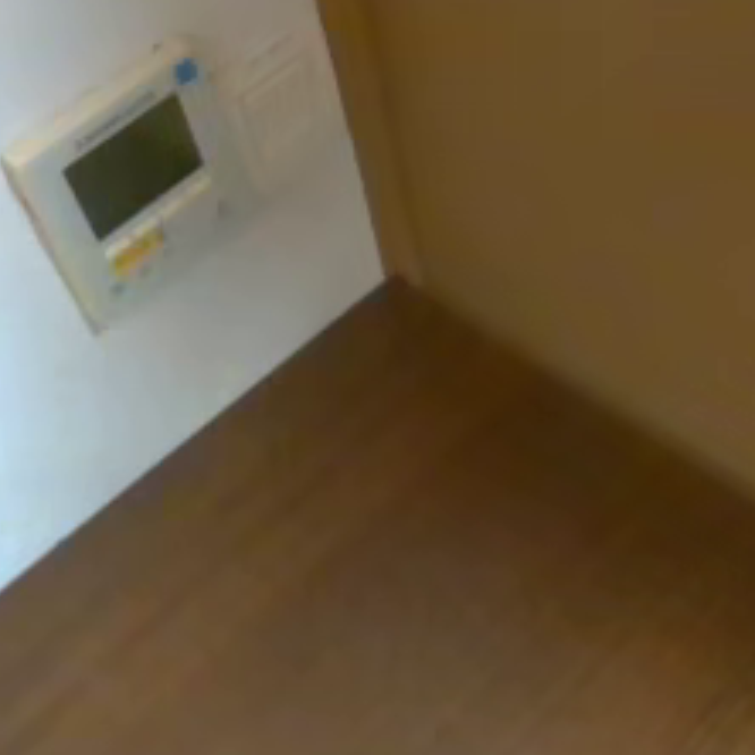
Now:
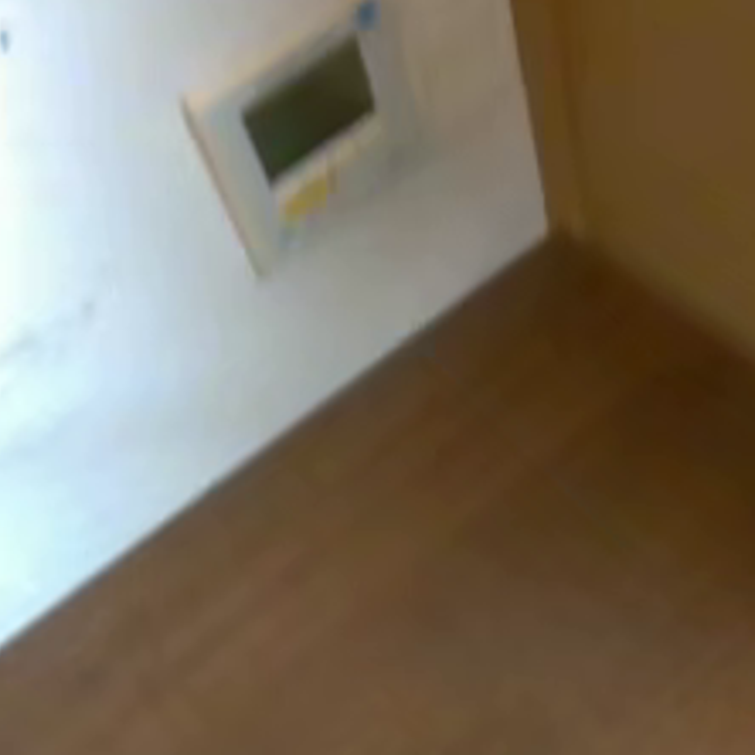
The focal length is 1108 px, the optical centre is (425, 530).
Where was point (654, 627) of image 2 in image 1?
[504, 661]
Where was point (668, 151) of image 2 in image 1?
[492, 200]
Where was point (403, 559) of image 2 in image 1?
[254, 609]
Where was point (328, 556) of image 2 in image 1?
[178, 610]
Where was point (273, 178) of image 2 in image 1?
[101, 235]
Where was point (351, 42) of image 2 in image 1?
[173, 98]
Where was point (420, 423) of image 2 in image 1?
[266, 472]
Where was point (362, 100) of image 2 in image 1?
[189, 155]
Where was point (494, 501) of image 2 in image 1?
[343, 546]
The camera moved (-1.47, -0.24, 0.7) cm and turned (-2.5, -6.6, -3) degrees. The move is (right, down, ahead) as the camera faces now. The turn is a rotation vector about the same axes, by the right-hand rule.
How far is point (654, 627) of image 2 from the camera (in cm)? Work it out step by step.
In image 1: (504, 661)
Lens distortion: small
Without the rotation = (504, 661) rotated by (2.5, 6.6, 3) degrees = (627, 621)
Disparity in x = 627 - 654 = -27 px
Pixels from centre = 627 - 425 = 202 px
Depth = (focal length * move right - pixels from centre * move ahead) / disparity = (1108 * (-1.47) - 202 * 0.7) / (-27) = (-1628.76 - 141.4) / (-27) = -1770.16 / (-27) = 65.6 cm
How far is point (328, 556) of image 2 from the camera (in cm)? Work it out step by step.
In image 1: (178, 610)
Lens distortion: small
Without the rotation = (178, 610) rotated by (2.5, 6.6, 3) degrees = (307, 551)
Disparity in x = 307 - 328 = -21 px
Pixels from centre = 307 - 425 = -118 px
Depth = (focal length * move right - pixels from centre * move ahead) / disparity = (1108 * (-1.47) - (-118) * 0.7) / (-21) = (-1628.76 - (-82.6)) / (-21) = -1546.16 / (-21) = 73.6 cm
